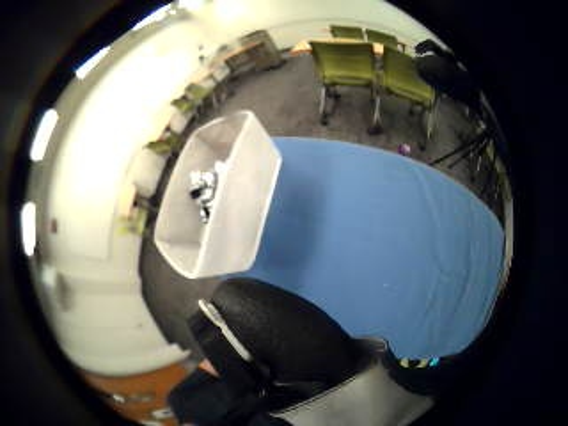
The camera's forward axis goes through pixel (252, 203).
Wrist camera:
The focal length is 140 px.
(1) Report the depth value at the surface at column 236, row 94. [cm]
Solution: approximately 212.5cm
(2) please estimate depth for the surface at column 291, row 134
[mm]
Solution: approximately 1323mm
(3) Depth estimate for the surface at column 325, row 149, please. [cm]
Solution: approximately 31.2cm
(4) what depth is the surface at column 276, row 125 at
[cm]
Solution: approximately 146.1cm
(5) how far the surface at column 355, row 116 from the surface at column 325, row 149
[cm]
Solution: approximately 131.6cm
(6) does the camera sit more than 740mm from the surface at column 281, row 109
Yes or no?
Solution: yes
